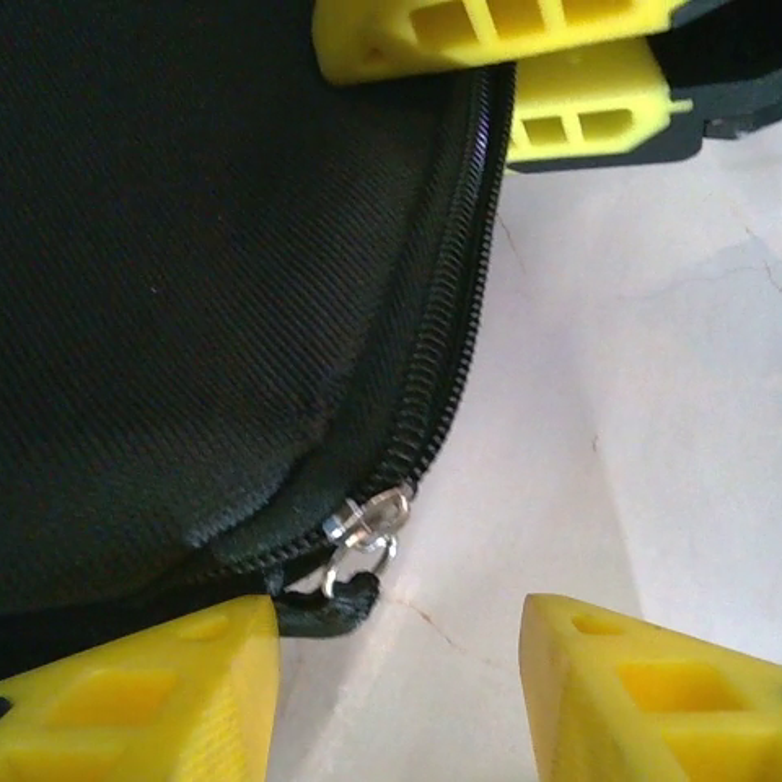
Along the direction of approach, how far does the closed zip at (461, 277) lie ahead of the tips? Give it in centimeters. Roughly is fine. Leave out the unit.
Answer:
3
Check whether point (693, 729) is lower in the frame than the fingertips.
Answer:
Yes.
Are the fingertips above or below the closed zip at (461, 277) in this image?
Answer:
Below.
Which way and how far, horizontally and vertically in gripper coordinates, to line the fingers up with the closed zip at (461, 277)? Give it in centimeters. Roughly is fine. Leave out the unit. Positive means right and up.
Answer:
[1, 4]
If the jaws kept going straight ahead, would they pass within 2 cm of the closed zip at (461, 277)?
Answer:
No.
